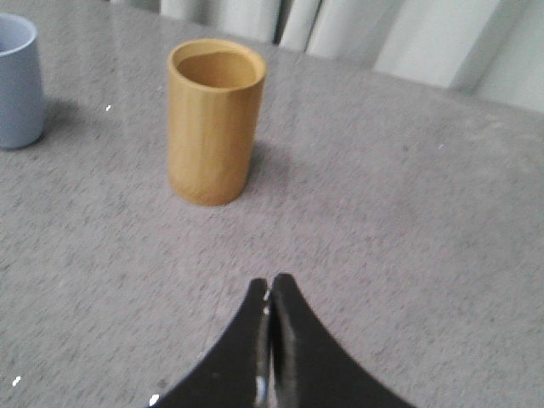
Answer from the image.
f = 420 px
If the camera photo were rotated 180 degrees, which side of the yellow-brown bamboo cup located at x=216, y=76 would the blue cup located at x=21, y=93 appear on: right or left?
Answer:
right
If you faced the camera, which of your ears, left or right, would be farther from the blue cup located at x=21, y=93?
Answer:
left
